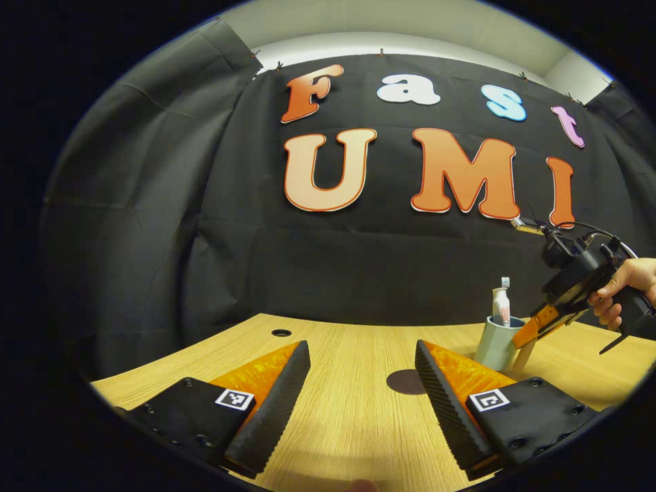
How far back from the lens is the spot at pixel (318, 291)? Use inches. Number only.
27.7
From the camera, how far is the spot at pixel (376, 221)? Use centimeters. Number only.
65.5
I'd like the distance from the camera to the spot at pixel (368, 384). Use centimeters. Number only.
31.2
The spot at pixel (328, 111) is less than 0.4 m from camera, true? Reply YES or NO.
NO
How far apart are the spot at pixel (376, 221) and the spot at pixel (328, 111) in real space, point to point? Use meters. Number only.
0.536
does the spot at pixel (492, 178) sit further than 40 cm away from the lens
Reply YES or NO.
YES
